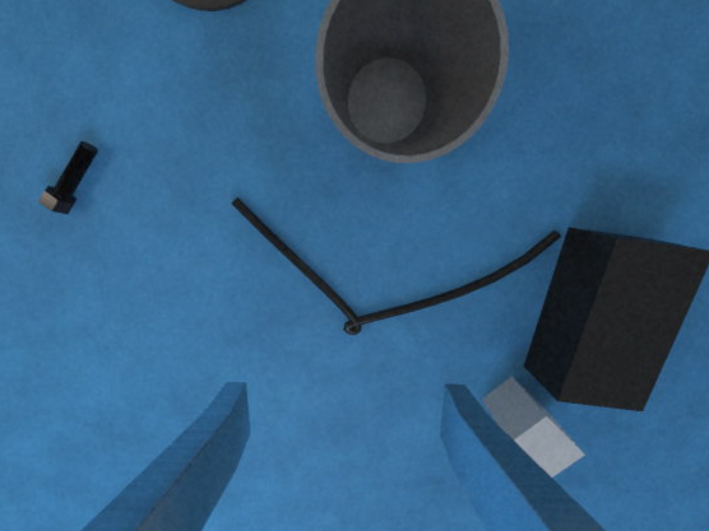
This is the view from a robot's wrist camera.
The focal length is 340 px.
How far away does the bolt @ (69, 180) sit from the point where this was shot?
Maybe 20 cm.
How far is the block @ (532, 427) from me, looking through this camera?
Looks like 22 cm.
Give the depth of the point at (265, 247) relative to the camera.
Around 23 cm.
